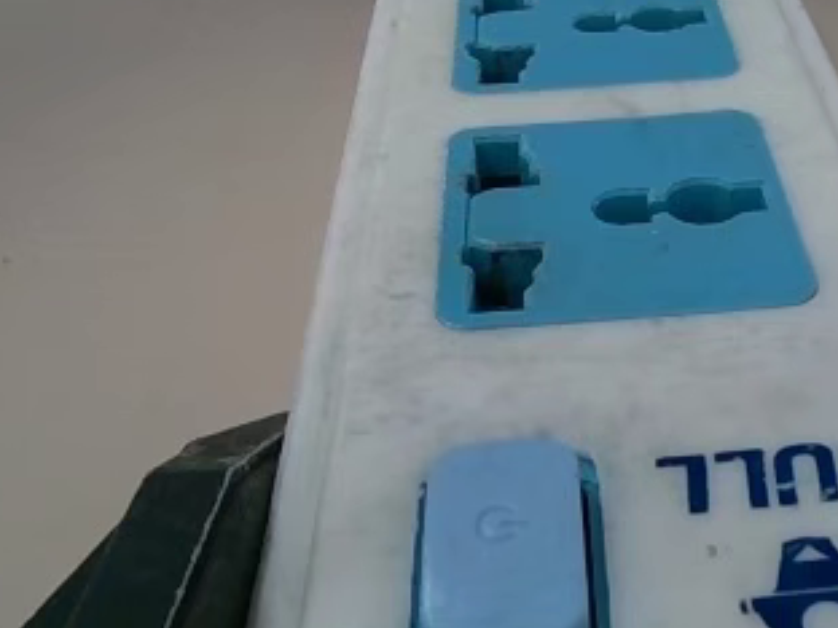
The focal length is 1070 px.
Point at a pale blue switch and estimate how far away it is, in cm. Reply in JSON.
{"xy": [503, 567], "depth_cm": 6.7}
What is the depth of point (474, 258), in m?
0.098
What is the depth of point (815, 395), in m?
0.080
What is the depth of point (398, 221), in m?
0.102
